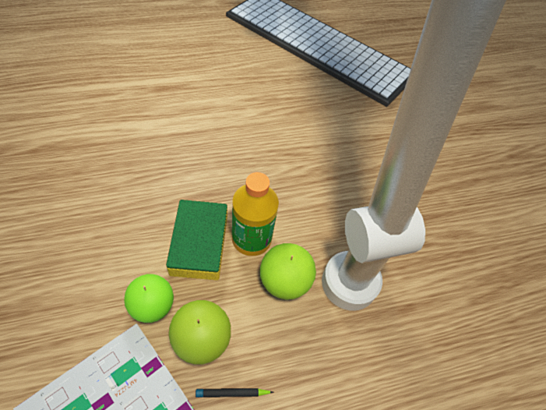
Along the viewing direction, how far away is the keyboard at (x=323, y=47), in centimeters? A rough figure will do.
Approximately 89 cm.
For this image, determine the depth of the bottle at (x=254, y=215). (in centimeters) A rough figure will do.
Maybe 53 cm.
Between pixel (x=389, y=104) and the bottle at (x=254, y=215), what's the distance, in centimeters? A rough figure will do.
I get 45 cm.
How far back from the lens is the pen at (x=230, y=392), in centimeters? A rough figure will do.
Depth: 50 cm.
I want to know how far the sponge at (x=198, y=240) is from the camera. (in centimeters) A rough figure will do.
58 cm or so.
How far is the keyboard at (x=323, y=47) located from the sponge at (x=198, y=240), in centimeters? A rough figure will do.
Looks like 55 cm.
